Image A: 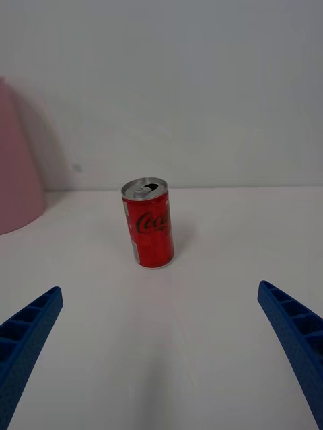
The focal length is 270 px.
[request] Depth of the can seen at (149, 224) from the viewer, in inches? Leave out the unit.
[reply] 11.6
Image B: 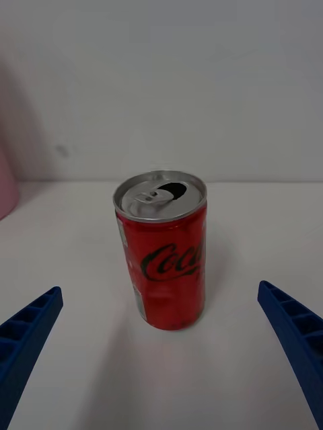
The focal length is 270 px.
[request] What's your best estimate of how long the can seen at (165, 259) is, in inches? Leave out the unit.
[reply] 4.4
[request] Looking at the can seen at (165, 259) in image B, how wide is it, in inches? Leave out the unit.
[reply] 1.9
